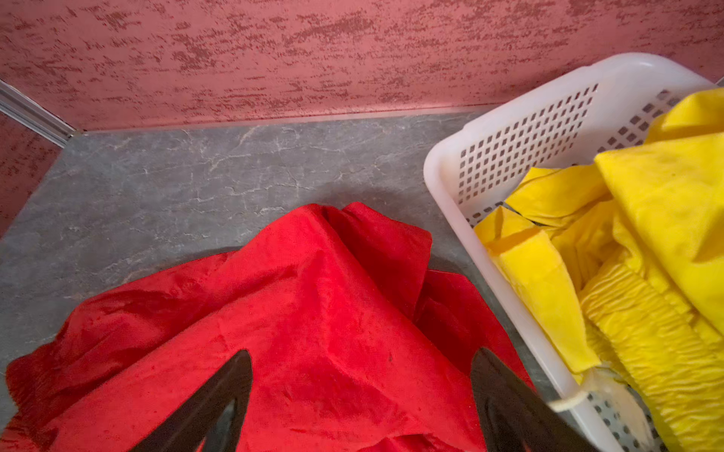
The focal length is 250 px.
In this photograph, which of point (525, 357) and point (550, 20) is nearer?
point (525, 357)

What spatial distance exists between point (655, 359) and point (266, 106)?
0.555 metres

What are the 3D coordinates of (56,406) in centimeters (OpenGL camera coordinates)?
(-27.6, -16.1, -23.2)

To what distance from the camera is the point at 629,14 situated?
0.971 feet

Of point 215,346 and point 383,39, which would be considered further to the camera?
point 383,39

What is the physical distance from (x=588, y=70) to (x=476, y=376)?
32.0cm

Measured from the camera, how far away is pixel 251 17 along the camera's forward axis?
333 mm

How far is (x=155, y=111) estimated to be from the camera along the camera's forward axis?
0.506 meters

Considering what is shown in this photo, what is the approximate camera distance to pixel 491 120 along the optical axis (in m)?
0.253

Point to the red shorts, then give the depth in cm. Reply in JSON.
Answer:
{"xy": [293, 333], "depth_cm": 24.1}

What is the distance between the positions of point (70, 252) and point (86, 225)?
0.046 m

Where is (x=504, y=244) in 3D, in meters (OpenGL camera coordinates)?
(0.110, -0.017, -0.190)

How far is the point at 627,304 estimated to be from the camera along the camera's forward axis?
0.189 meters

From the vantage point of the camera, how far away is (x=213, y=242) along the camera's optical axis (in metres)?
0.375

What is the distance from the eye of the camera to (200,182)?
429mm

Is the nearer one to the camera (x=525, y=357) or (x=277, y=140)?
(x=525, y=357)

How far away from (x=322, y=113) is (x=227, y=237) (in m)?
0.252

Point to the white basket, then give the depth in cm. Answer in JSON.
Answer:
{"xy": [509, 129], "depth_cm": 26.2}

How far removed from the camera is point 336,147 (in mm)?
411
